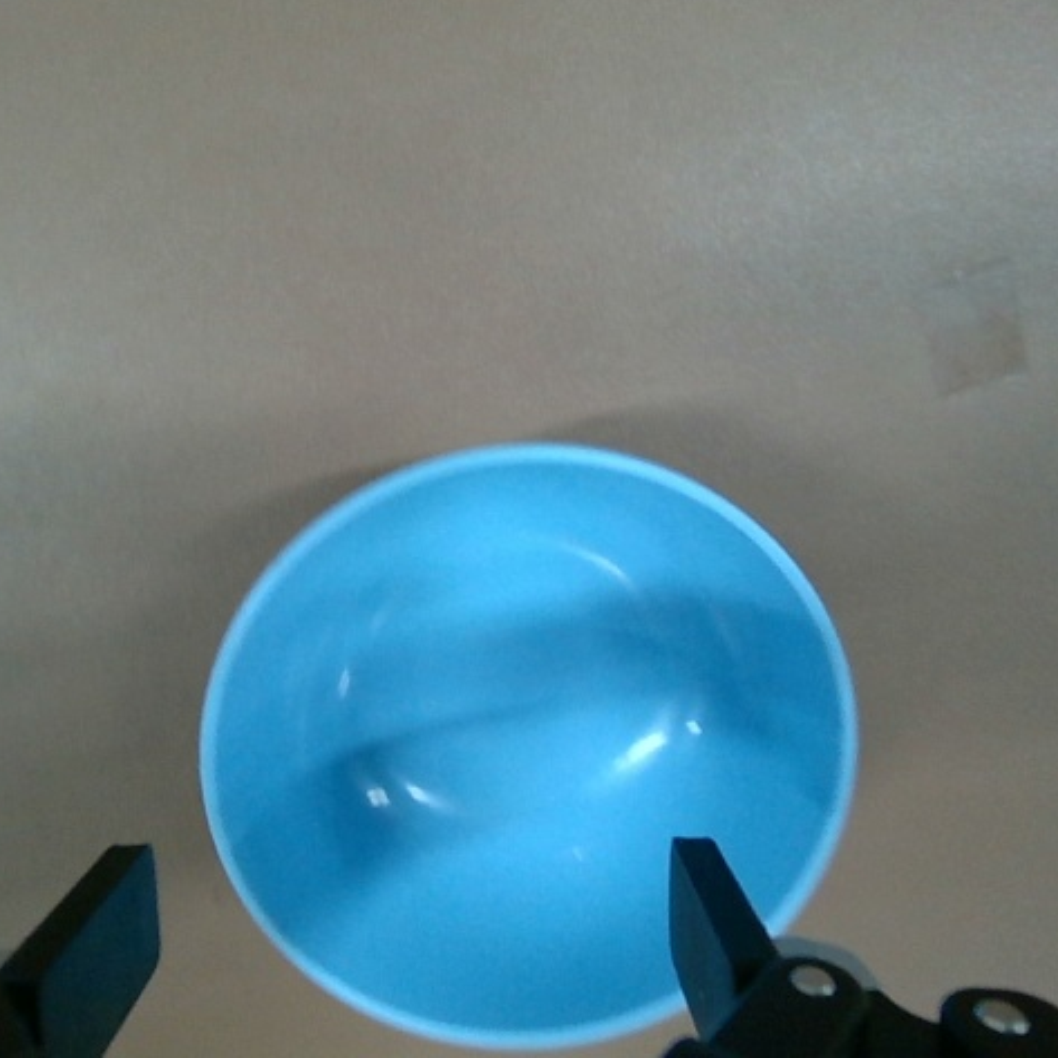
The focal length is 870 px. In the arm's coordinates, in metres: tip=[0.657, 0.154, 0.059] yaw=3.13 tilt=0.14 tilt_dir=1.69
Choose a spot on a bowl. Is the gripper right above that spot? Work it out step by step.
Bowl: at (529, 741)
Spot straight below the gripper: (427, 723)
Offset right in the picture ≈ 0.026 m
Offset up in the picture ≈ -0.007 m
Picture right, in the arm's axes = (cos(yaw), sin(yaw)) = (cos(3.13), sin(3.13)) = (-1.000, 0.012)
Picture up, in the arm's axes = (-sin(yaw), cos(yaw)) = (-0.012, -1.000)
Move = offset right · picture right + offset up · picture up = 0.026 · (-1.000, 0.012) + (-0.007) · (-0.012, -1.000) = (-0.026, 0.007) m
Target = tip + move = (0.657, 0.154) + (-0.026, 0.007) = (0.631, 0.161) m
Length of the move = √((-0.026)² + 0.007²) = 0.027 m
Lined up (within 0.02 m)? 0.027 ≥ 0.02, so no
